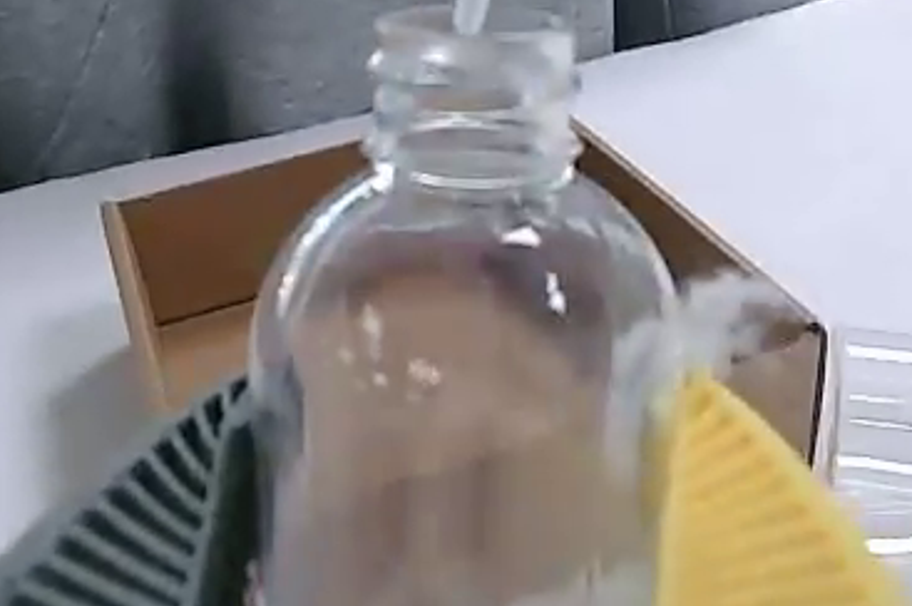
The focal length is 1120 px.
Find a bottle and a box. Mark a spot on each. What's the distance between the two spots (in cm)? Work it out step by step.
Bottle: at (465, 314), depth ≈ 10.3 cm
Box: at (195, 247), depth ≈ 37.1 cm
Gap across the image ≈ 7.9 cm
Depth gap = 37.1 - 10.3 = 26.8 cm
Distance = sqrt(gap across the image^2 + depth gap^2) = sqrt(7.9^2 + 26.8^2) = 27.9 cm
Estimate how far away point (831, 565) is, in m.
0.093
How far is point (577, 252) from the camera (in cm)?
10.6
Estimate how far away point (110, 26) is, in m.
0.472
